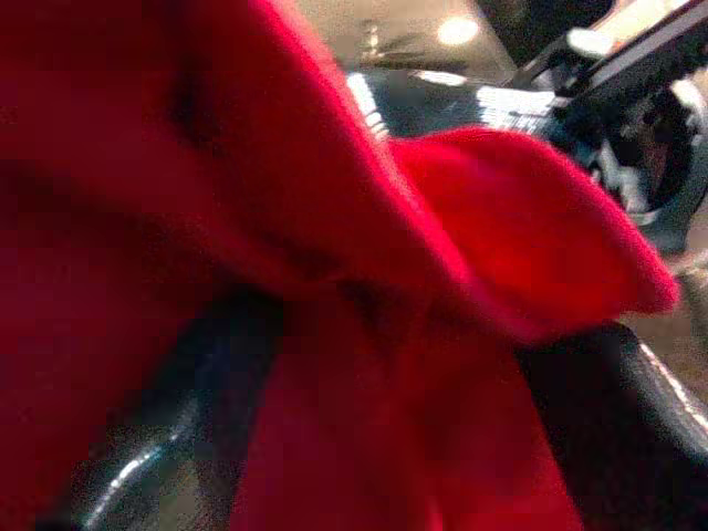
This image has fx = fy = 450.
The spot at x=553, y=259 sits 0.06 meters from the camera.
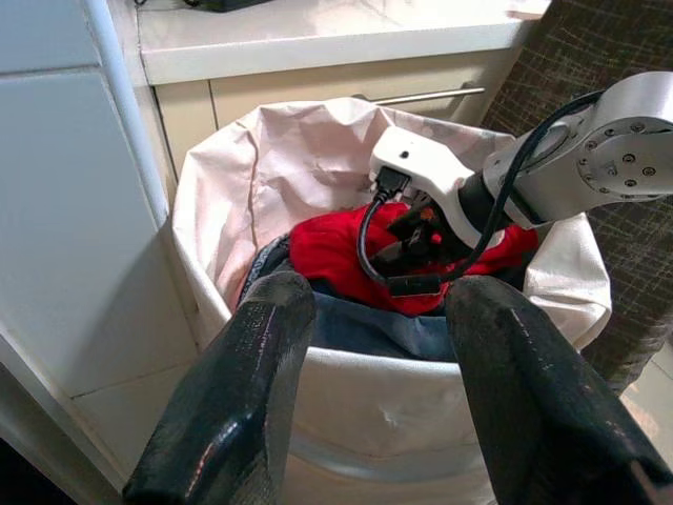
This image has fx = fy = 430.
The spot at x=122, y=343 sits 0.36 meters from the camera.
